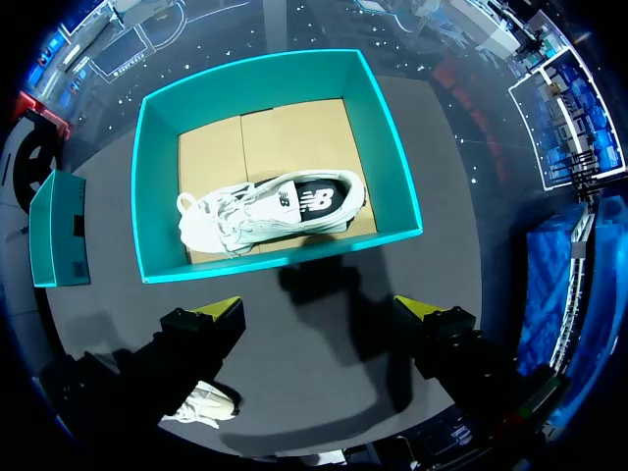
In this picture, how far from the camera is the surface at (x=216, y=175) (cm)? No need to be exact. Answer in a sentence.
The distance from the camera to the surface at (x=216, y=175) is 34 cm.
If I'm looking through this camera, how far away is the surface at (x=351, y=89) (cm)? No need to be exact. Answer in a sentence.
As far as I can tell, the surface at (x=351, y=89) is 31 cm from the camera.
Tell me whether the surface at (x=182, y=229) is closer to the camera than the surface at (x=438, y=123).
Yes
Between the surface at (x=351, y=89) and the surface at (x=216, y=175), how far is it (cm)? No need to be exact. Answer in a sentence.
Measured in 3D, the distance from the surface at (x=216, y=175) to the surface at (x=351, y=89) is 29 cm.
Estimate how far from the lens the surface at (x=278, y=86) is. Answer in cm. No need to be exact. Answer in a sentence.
The depth of the surface at (x=278, y=86) is 30 cm.
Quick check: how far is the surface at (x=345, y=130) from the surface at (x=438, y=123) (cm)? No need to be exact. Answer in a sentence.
Between the surface at (x=345, y=130) and the surface at (x=438, y=123), the distance is 26 cm.
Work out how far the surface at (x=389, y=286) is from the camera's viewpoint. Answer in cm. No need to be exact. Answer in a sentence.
The surface at (x=389, y=286) lies at roughly 37 cm from the camera.
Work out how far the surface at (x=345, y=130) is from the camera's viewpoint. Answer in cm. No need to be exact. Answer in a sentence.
From the lens, the surface at (x=345, y=130) is about 37 cm away.
